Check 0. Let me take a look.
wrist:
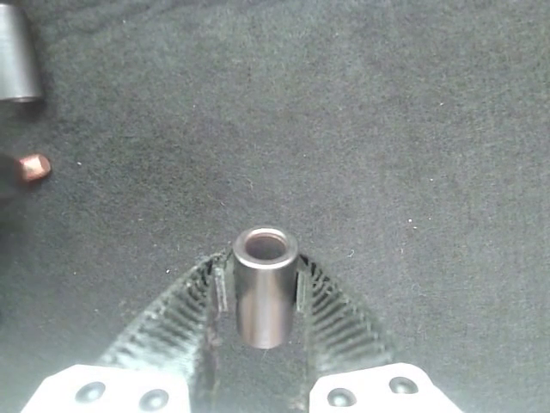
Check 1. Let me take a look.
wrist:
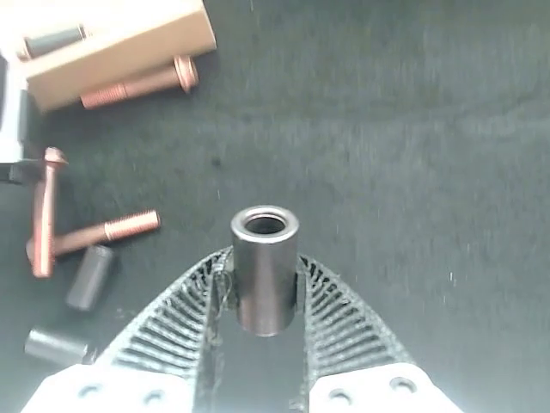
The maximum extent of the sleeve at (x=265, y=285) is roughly 4 centimetres.
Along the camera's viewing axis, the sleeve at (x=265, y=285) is 11 centimetres out.
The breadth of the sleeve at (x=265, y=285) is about 2 centimetres.
